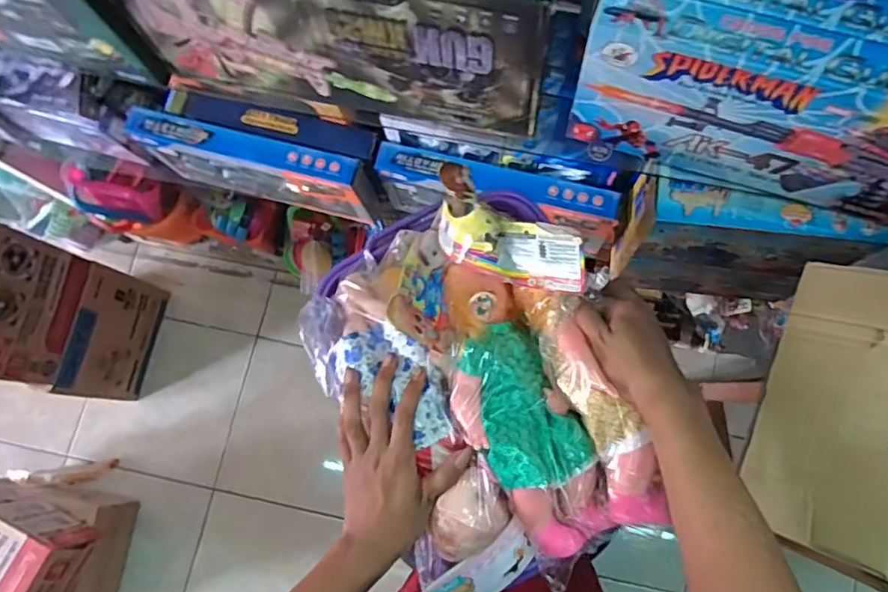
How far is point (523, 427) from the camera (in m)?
0.54
